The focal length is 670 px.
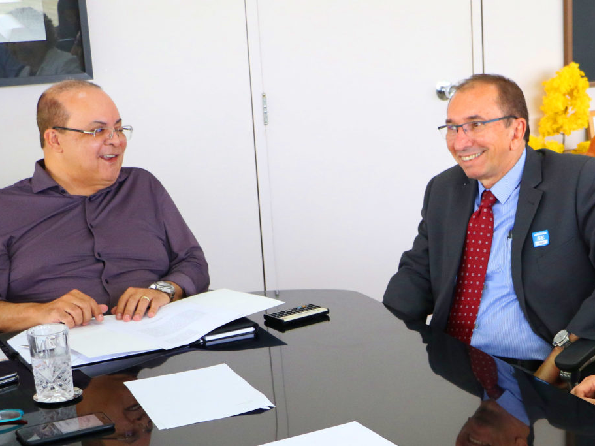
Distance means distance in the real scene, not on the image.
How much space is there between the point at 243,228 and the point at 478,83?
59.8 inches

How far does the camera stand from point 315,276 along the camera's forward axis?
3.38 m

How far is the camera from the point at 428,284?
2.06 metres

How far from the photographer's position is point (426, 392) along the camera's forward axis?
117cm

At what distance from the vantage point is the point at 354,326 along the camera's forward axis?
1588 millimetres

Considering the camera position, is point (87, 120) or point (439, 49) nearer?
point (87, 120)

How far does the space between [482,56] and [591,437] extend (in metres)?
2.87

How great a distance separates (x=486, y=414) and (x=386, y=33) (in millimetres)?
2605

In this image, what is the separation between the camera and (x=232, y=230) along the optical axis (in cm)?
319

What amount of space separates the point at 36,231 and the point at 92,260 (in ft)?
0.67

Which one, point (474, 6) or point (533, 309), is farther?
point (474, 6)

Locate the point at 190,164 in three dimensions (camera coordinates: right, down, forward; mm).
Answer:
(-495, -269, 3073)

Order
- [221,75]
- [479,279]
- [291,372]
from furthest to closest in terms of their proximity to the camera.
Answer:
[221,75], [479,279], [291,372]

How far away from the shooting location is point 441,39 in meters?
3.42

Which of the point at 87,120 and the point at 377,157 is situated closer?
the point at 87,120

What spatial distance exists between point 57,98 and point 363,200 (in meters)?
1.68

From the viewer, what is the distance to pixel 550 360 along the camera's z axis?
1.72 metres

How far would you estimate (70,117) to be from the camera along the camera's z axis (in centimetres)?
218

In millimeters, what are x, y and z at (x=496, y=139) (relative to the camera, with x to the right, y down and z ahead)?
(581, -245, 1955)

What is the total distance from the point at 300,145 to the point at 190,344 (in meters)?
1.88

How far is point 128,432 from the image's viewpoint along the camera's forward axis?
3.46 feet

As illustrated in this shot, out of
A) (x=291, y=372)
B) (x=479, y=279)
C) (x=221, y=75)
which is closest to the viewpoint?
(x=291, y=372)

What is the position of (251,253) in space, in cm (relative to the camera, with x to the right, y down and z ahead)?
(-22, 15, 324)
